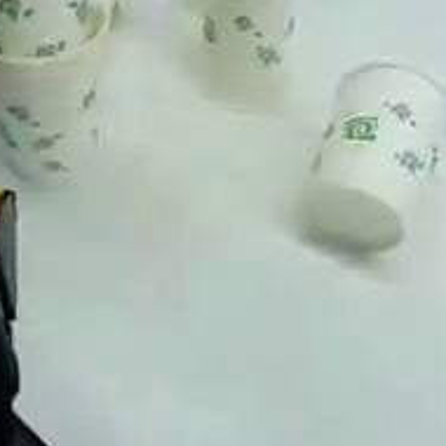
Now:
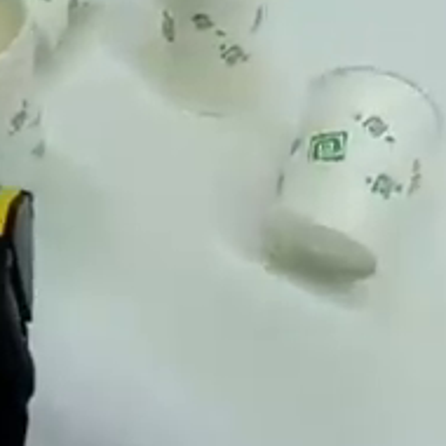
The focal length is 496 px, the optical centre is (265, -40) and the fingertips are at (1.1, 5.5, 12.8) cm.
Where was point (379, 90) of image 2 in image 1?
[403, 83]
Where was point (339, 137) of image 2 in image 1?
[370, 121]
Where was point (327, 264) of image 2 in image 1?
[358, 231]
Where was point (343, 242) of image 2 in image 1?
[376, 209]
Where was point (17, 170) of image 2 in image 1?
[75, 148]
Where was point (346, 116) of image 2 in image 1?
[376, 103]
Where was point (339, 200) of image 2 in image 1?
[371, 173]
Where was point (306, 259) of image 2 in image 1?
[338, 227]
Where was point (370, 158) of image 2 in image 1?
[397, 139]
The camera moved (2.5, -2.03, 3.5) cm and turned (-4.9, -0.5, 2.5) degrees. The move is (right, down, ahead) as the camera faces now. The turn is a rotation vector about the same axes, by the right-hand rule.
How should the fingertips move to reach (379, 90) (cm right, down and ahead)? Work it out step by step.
In image 1: (403, 83)
Lens distortion: large, but it has little effect on this depth
With the camera's turn undone = (403, 83) rotated by (4.9, 0.5, -2.5) degrees = (410, 33)
Shift in y = 33 - 90 = -57 px
Pixels from centre = 33 - (-40) = 73 px
Depth = (focal length * move down - pixels from centre * move ahead) / shift = (496 * (-2.03) - 73 * 3.5) / (-57) = (-1006.88 - 255.5) / (-57) = -1262.38 / (-57) = 22.1 cm
Right of the camera: about 5.3 cm
Down from the camera: about 6.0 cm
From the fingertips = (right, down, depth) - fingertips = (5.3, 6.0, 22.1) - (1.1, 5.5, 12.8) = (4.2, 0.5, 9.3) cm
Would the fingertips close on that exact spot? no
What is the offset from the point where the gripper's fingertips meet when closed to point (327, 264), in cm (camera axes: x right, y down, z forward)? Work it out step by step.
In image 1: (358, 231)
Lens distortion: too large to triangulate
Estimated depth: about 18.6 cm
Right of the camera: about 2.7 cm
Down from the camera: about 13.3 cm
From the fingertips = (right, down, depth) - fingertips = (2.7, 13.3, 18.6) - (1.1, 5.5, 12.8) = (1.6, 7.8, 5.8) cm
Would the fingertips close on that exact spot? no
